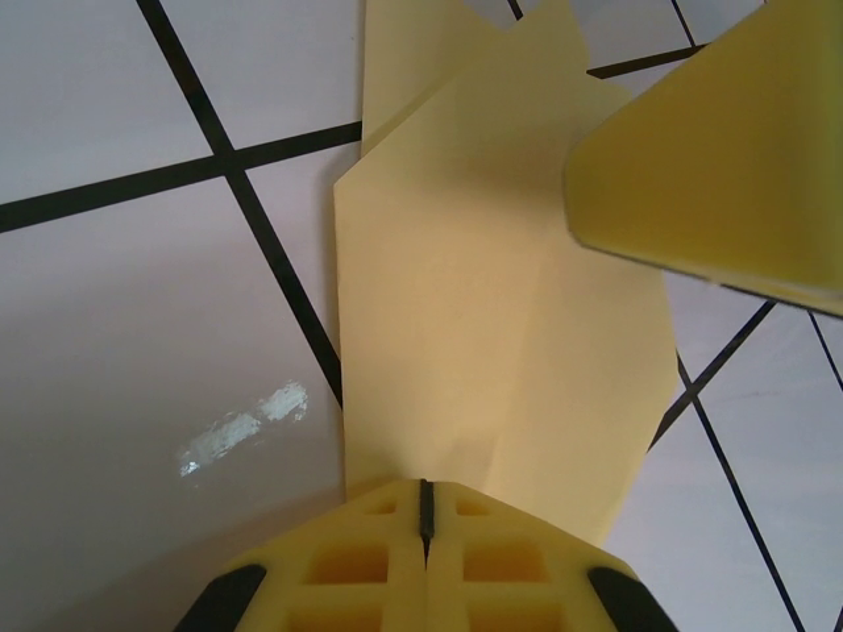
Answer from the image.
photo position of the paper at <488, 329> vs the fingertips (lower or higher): higher
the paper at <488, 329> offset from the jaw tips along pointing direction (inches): 1.4
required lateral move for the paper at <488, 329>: right
